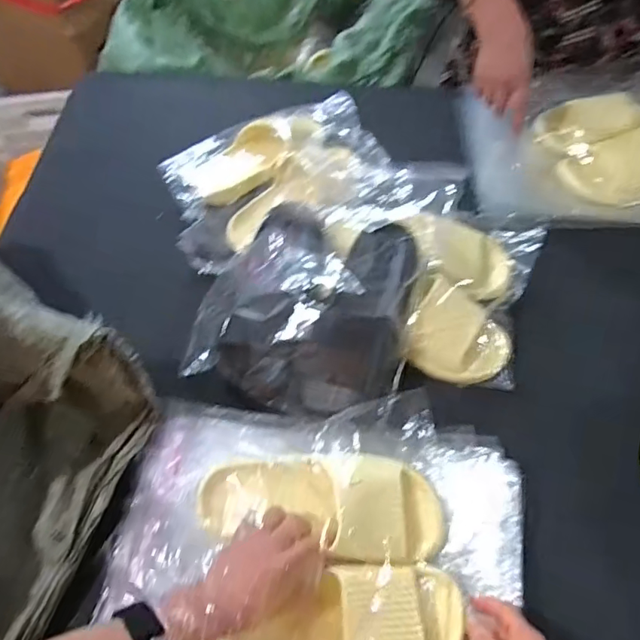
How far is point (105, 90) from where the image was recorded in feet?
2.72

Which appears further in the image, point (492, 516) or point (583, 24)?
point (583, 24)

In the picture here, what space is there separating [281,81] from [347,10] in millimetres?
366

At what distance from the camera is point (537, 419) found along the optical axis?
698 mm

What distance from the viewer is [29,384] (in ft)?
1.54

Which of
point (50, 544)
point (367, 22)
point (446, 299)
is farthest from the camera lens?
point (367, 22)

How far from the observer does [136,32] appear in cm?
112.2

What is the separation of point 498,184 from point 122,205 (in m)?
0.59

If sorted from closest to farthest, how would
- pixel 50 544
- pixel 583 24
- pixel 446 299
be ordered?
pixel 50 544 < pixel 446 299 < pixel 583 24

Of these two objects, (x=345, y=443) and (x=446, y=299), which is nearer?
(x=345, y=443)

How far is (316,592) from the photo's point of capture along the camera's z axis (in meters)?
0.47

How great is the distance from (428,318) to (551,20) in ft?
1.84

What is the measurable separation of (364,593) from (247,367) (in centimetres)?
26.9

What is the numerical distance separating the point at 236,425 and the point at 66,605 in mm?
236

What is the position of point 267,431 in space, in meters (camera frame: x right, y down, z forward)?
(-0.060, 0.126, 0.585)

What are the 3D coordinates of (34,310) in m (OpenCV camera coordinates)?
(-0.254, -0.009, 0.452)

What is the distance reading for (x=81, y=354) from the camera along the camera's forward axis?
1.468 ft

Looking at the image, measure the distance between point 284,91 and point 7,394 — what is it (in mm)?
824

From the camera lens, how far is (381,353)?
0.59 metres

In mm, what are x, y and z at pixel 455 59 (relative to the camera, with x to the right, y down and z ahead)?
(259, -501, 982)

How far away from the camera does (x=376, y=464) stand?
0.54 metres

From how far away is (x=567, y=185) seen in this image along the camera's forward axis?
2.617ft

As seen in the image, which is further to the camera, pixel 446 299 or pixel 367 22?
pixel 367 22
